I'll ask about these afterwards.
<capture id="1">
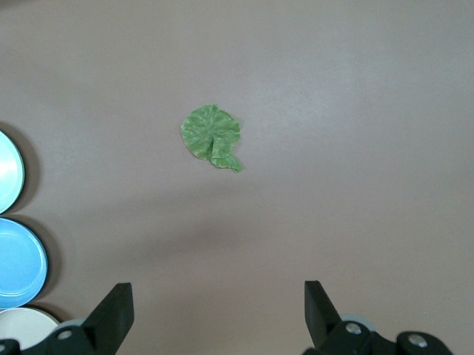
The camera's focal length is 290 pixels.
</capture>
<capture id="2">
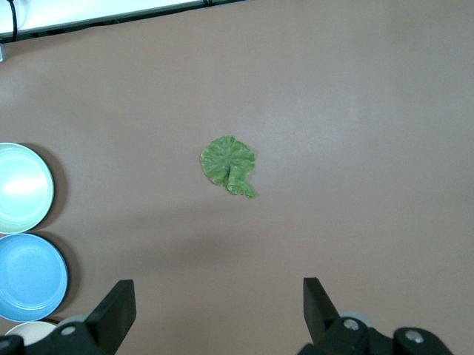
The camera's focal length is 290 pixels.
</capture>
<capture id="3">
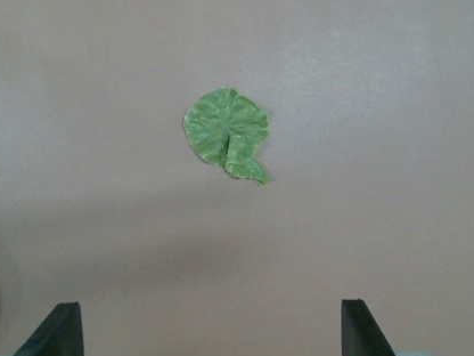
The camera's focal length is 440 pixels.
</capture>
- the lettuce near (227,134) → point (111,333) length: 33.5 centimetres
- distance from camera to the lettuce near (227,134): 61.3 centimetres
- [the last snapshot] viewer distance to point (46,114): 62.9 centimetres
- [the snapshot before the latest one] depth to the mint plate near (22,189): 63.4 centimetres
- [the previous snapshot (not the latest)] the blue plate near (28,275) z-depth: 64.2 centimetres
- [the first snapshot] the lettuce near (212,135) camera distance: 57.9 centimetres
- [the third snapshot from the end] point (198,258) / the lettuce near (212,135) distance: 25.6 centimetres
